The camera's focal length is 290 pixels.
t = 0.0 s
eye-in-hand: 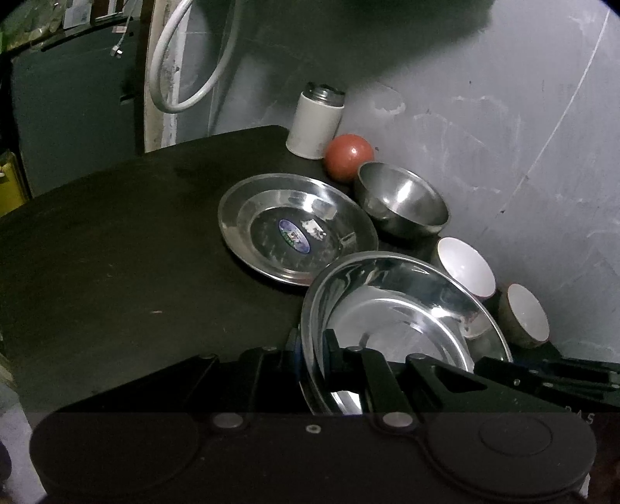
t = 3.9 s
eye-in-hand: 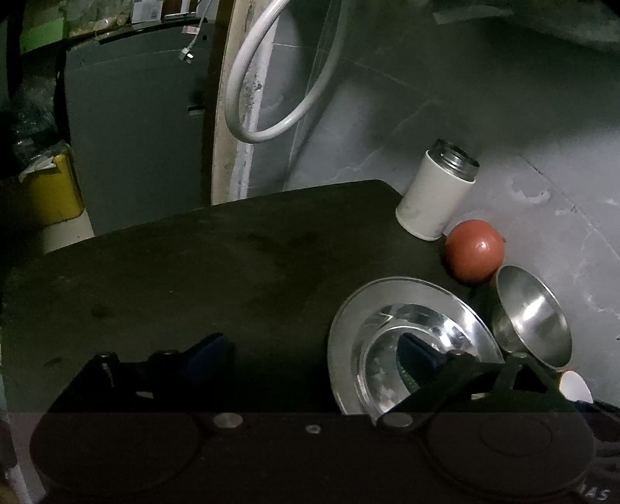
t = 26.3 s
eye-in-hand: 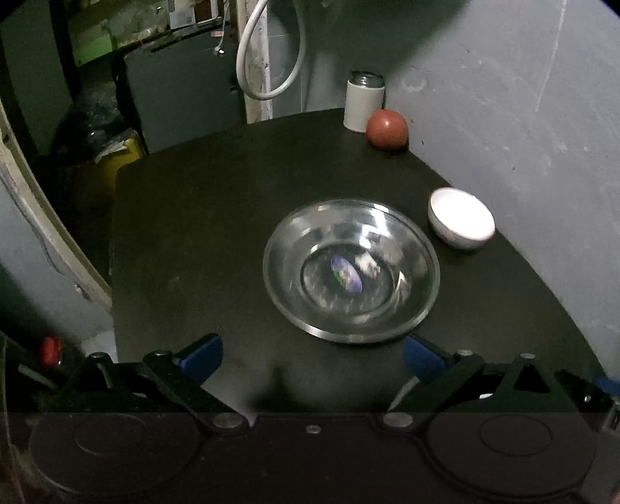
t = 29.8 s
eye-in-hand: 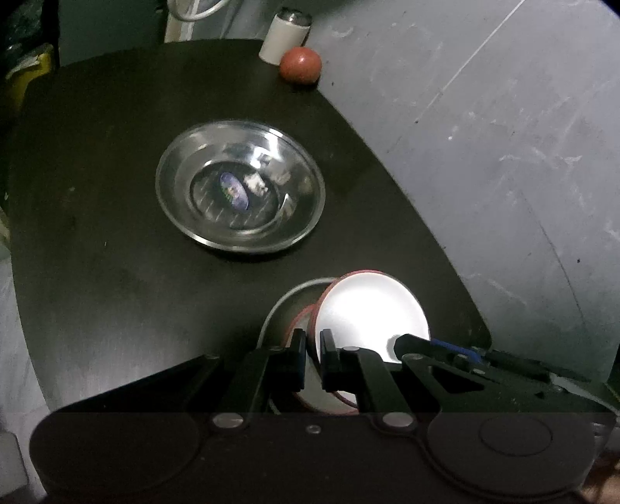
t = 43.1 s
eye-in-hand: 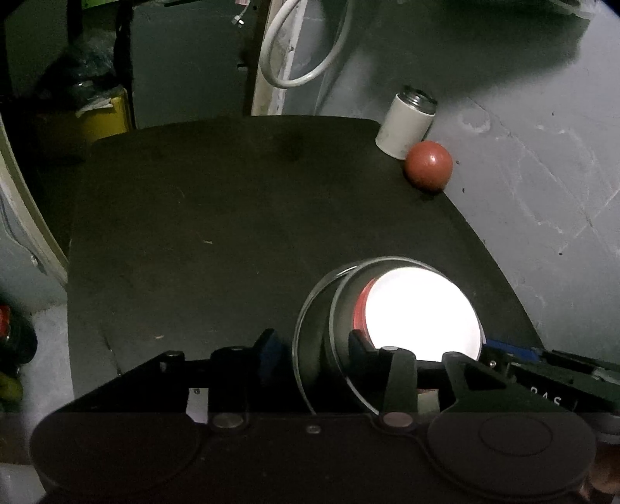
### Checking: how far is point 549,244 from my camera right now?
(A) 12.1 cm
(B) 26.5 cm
B

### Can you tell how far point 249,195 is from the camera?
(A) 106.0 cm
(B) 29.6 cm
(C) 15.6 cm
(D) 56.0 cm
B

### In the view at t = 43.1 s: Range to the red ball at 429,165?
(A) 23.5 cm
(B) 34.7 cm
B

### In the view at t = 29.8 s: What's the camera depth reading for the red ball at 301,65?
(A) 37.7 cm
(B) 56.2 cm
A

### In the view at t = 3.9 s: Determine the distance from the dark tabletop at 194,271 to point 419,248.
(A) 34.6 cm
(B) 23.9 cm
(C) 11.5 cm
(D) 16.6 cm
B

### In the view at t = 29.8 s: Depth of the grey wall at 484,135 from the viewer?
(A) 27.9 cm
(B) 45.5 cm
A

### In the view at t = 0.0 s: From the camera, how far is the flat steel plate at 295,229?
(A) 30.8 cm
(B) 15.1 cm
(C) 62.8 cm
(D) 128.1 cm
A

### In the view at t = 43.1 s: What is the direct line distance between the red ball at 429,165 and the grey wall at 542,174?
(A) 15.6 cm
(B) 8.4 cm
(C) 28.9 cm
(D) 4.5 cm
A

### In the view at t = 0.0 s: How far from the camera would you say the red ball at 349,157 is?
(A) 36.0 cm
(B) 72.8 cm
A

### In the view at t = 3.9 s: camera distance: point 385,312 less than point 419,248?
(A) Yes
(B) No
A

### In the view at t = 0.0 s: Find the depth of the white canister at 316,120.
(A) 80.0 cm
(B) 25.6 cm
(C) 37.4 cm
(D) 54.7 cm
C

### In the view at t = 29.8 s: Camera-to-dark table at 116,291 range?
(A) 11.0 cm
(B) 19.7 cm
B

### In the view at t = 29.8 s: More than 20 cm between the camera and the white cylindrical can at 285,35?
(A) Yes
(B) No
A

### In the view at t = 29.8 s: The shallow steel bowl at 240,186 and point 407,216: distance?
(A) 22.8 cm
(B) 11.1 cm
A

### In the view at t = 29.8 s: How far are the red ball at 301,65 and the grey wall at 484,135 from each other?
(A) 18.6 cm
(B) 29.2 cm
B

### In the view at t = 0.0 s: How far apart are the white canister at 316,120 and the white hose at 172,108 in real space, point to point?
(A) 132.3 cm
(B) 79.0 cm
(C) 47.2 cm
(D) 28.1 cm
D

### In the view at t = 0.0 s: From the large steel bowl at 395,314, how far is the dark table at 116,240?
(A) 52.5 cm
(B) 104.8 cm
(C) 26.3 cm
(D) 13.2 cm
C

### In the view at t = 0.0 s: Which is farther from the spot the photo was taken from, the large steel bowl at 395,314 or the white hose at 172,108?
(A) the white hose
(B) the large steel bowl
A

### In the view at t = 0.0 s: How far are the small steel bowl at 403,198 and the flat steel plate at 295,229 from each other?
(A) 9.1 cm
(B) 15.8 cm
B

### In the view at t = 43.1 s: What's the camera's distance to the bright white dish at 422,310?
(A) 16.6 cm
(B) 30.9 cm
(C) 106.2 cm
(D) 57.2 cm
A

